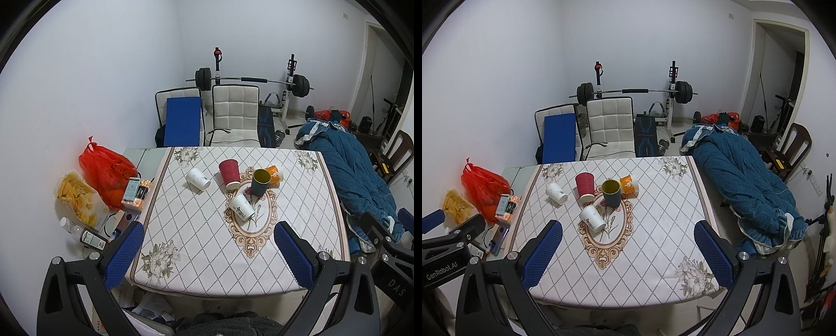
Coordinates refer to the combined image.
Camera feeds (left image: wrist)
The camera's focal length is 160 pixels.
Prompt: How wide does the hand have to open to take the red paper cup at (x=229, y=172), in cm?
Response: The red paper cup at (x=229, y=172): about 7cm.

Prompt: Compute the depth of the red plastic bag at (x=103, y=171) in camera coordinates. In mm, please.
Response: About 562mm from the camera.

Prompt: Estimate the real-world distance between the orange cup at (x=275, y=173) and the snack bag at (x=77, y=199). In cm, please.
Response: Straight line: 79cm.

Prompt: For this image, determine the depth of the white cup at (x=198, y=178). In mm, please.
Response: Depth: 637mm.

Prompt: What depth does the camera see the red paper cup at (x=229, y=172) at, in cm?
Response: About 63cm.

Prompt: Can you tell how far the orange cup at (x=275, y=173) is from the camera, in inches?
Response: Close to 24in.

